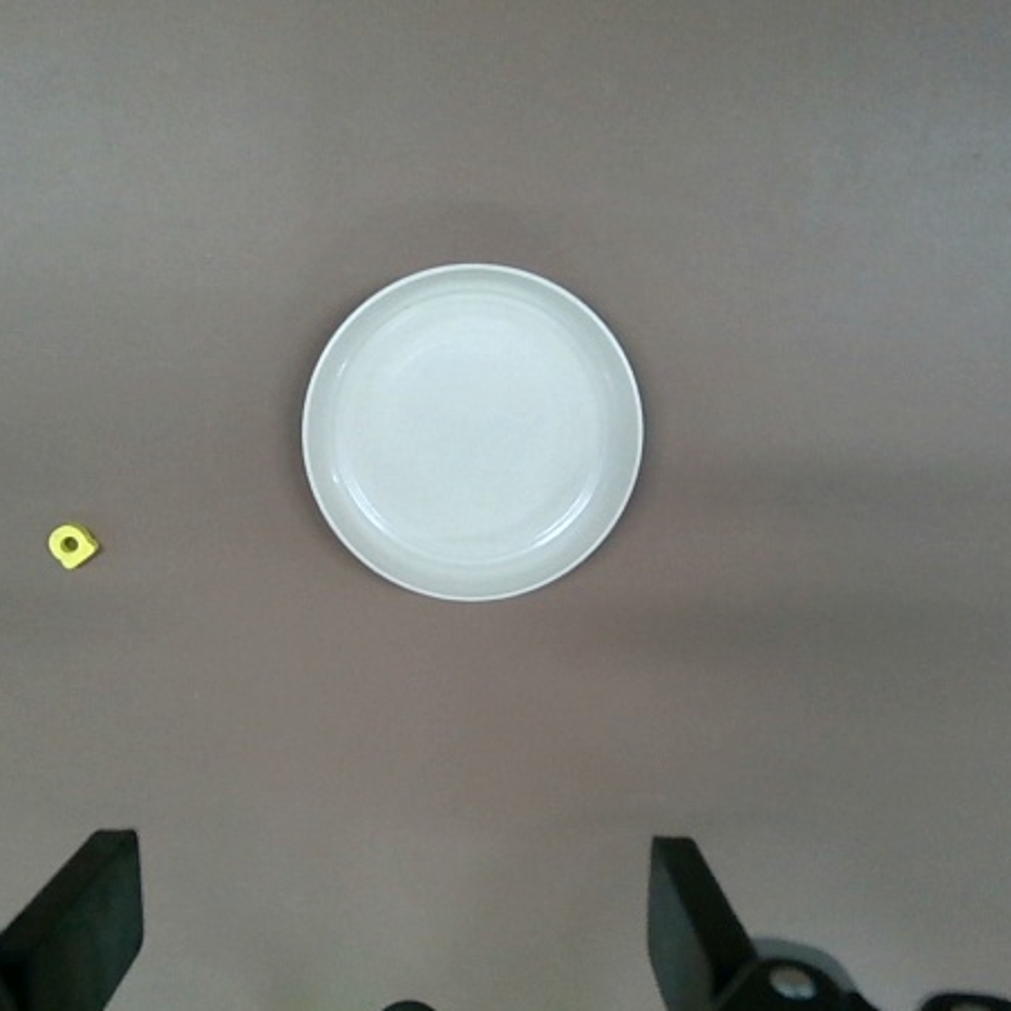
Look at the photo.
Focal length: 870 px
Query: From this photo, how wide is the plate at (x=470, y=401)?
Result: 197 mm
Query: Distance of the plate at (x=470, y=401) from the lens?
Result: 517 mm
